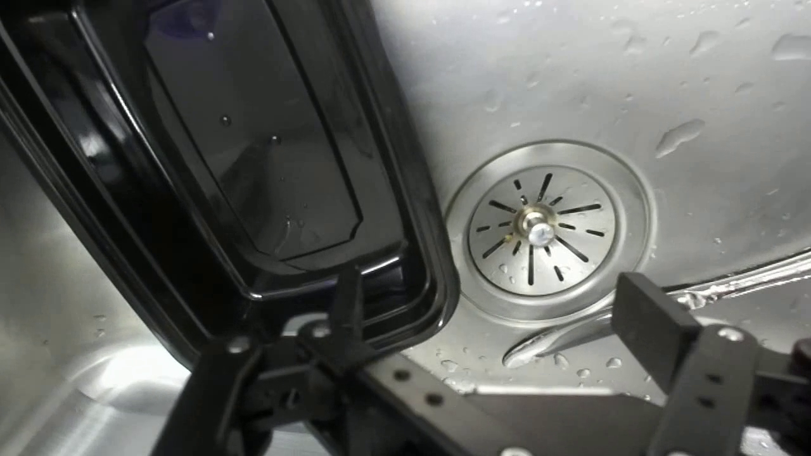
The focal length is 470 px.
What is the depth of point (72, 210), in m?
0.19
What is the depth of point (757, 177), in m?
0.23
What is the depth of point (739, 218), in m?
0.24
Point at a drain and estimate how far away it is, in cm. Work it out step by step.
Position in the image: (542, 222)
Edge pixels: (471, 256), (612, 206)
Size in the image = √((612 - 471)² + (256 - 206)²) = 150 px
Physical size ≈ 7.9 cm
Distance = focal length × physical size / size in the image = 470 × 7.9 / 150 = 24.8 cm
